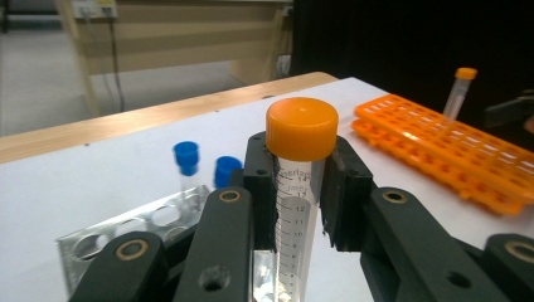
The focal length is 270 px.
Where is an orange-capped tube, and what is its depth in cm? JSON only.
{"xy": [312, 122], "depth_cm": 8.4}
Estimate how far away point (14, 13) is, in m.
2.985
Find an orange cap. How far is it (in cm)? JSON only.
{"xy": [291, 144], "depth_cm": 8.6}
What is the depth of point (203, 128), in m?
0.426
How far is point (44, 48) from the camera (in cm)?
254.4
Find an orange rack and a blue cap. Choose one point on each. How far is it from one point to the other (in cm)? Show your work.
Orange rack: at (482, 166), depth ≈ 33.6 cm
Blue cap: at (185, 149), depth ≈ 17.6 cm
Difference in the image plane ≈ 32.1 cm
Depth difference = 33.6 - 17.6 = 16.0 cm
Distance = √(difference in the image plane² + depth difference²) = √(32.1² + 16.0²) = 35.9 cm
